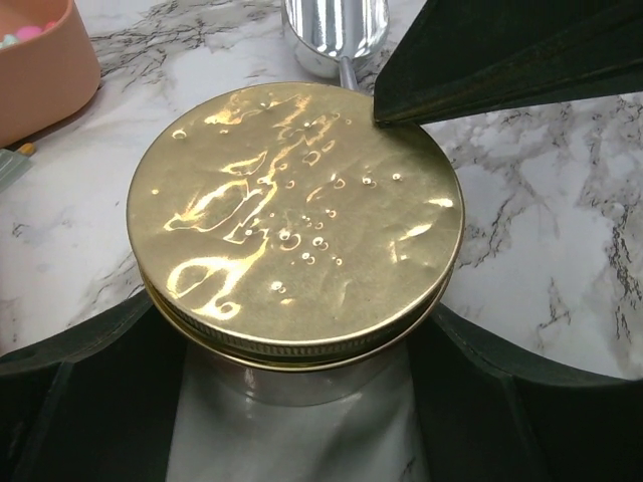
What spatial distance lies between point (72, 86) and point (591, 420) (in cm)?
23.0

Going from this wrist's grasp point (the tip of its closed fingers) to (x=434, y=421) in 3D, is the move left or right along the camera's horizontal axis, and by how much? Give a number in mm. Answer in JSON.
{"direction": "right", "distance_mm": 36}

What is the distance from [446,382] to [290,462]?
0.196 ft

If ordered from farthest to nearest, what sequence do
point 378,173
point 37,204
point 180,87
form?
point 180,87
point 37,204
point 378,173

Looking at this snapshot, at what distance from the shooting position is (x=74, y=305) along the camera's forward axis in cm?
14.4

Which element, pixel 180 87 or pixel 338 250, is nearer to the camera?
pixel 338 250

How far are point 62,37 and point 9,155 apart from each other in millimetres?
58

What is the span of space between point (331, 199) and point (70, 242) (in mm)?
124

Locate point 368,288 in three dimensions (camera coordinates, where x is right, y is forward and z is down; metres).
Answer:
(0.009, 0.082, 0.009)

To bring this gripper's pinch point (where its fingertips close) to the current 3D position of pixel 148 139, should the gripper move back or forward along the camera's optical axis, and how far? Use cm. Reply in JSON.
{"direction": "forward", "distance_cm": 4.7}

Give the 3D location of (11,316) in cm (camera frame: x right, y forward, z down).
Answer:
(-11.3, 14.0, 2.6)

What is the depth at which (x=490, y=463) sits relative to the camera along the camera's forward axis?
7.1 cm

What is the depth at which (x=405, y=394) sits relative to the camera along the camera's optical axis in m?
0.135

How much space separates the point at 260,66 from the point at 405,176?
6.98 inches

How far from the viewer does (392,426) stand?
0.129 meters

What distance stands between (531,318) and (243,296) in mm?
126

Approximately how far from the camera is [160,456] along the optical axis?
0.103m

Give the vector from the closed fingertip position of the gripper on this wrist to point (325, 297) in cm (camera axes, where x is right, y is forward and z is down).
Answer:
(0.7, -7.0, -0.8)

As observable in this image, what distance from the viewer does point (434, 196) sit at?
0.315ft

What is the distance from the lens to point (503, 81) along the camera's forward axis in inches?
3.25

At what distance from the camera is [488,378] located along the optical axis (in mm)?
69

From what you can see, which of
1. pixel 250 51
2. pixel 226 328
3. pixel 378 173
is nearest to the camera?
pixel 226 328

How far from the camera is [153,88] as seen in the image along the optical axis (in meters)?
0.219

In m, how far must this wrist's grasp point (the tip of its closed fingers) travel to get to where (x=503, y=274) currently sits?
0.084

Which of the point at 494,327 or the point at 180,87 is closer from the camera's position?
the point at 494,327

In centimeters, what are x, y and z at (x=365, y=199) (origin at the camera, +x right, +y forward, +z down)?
(1.0, 9.4, -1.1)

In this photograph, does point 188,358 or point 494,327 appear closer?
point 188,358
